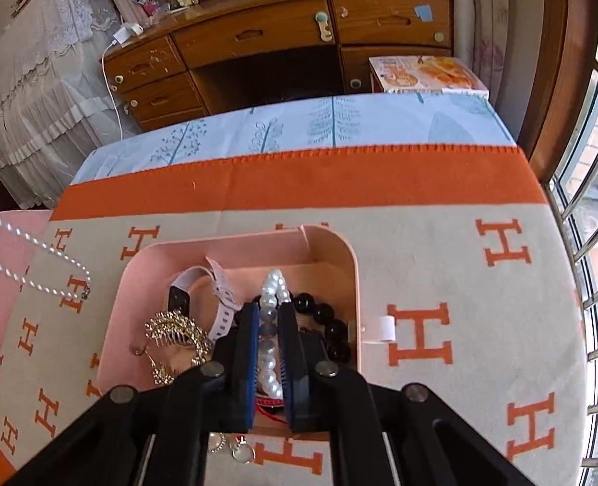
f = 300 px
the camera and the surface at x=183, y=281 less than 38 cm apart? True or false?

True

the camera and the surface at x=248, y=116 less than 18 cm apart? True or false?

False

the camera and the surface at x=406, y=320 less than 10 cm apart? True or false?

False

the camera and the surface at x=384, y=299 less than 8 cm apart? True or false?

False

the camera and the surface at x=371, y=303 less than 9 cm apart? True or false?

False

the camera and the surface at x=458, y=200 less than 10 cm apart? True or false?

False

